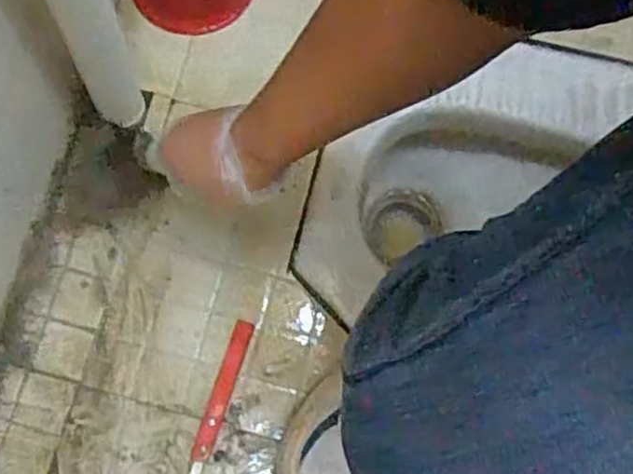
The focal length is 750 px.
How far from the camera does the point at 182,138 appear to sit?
59.9cm

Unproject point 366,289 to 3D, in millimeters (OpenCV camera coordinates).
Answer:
(47, 49, 716)

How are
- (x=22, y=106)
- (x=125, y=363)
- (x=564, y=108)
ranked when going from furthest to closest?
(x=564, y=108) > (x=125, y=363) > (x=22, y=106)

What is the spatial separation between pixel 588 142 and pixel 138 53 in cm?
46.5

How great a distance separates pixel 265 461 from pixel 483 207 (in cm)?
36.1

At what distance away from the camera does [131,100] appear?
2.427 feet

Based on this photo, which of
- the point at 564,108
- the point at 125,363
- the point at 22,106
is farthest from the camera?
the point at 564,108

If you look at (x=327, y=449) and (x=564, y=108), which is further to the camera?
(x=564, y=108)

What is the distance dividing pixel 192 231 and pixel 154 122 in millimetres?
121

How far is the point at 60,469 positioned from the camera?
0.653 metres

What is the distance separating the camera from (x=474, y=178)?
835 mm

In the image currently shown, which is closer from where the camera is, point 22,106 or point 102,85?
point 22,106

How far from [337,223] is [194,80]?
0.204 metres

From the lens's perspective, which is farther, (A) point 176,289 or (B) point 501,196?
(B) point 501,196

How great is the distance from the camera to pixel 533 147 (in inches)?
30.88

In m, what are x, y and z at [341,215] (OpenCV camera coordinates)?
(0.024, -0.021, 0.722)

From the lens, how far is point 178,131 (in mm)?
598

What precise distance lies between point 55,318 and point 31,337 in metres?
0.028

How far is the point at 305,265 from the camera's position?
71.9cm

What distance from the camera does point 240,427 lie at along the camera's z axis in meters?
0.676

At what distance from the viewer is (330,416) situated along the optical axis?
64.4 centimetres

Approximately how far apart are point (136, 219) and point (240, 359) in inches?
6.59

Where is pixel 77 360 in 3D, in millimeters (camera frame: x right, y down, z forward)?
(-221, 115, 680)
